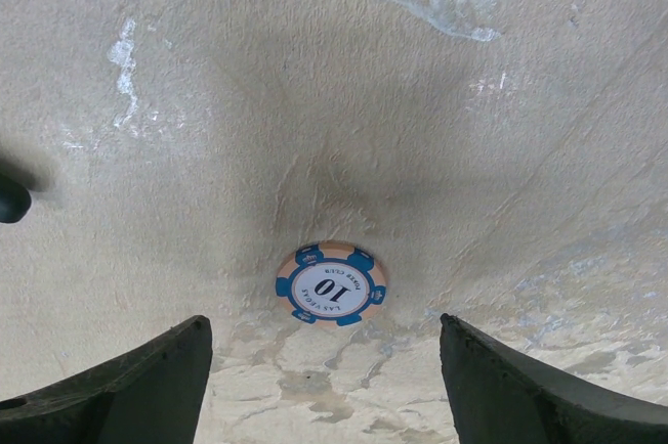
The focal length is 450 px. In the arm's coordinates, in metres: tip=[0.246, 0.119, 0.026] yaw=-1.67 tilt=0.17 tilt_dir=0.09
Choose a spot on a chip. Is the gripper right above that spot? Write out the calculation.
Chip: at (330, 283)
Going straight down, the gripper lands at: (327, 293)
Offset right in the picture ≈ 0.001 m
Offset up in the picture ≈ 0.005 m
Picture right, in the arm's axes = (cos(yaw), sin(yaw)) = (cos(-1.67), sin(-1.67)) = (-0.099, -0.995)
Picture up, in the arm's axes = (-sin(yaw), cos(yaw)) = (0.995, -0.099)
Move = offset right * picture right + offset up * picture up = 0.001 * (-0.099, -0.995) + 0.005 * (0.995, -0.099) = (0.005, -0.001) m
Target = tip + move = (0.246, 0.119) + (0.005, -0.001) = (0.251, 0.118) m
Distance to move = sqrt(0.005^2 + (-0.001)^2) = 0.005 m
Lined up (within 0.02 m)? 0.005 < 0.02, so yes
